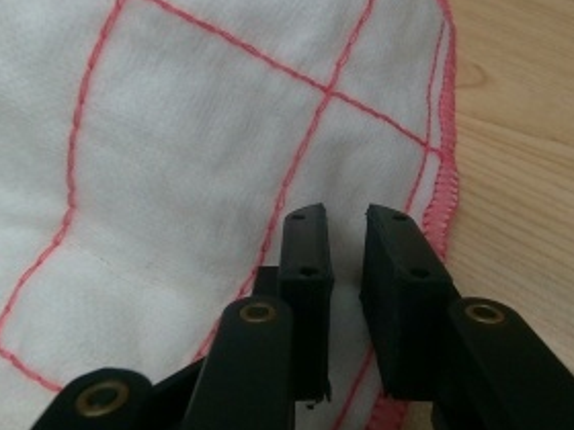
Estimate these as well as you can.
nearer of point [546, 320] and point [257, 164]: point [546, 320]
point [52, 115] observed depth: 13.2cm
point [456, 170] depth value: 12.6cm
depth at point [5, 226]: 11.4cm
